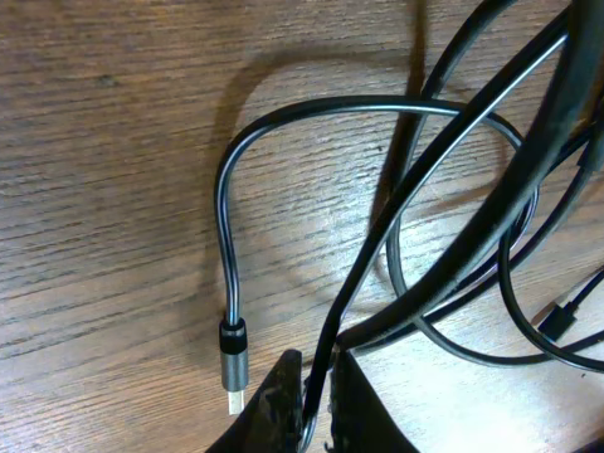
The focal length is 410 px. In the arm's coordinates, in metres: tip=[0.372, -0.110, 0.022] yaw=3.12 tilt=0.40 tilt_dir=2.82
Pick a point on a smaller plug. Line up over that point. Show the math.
Smaller plug: pixel (559, 320)
Spot straight below the gripper: (281, 283)
Offset right in the image ≈ 0.141 m
Offset up in the image ≈ -0.068 m
Image right, in the arm's axes = (cos(yaw), sin(yaw)) = (cos(3.12), sin(3.12)) = (-1.000, 0.022)
Image up, in the arm's axes = (-sin(yaw), cos(yaw)) = (-0.022, -1.000)
Move = offset right × image right + offset up × image up = 0.141 × (-1.000, 0.022) + (-0.068) × (-0.022, -1.000) = (-0.140, 0.071) m
Goal = tip + move = (0.372, -0.110) + (-0.140, 0.071) = (0.232, -0.039) m
Length of the move = √((-0.140)² + 0.071²) = 0.157 m
Already lined up (within 0.02 m)? 0.157 ≥ 0.02, so no
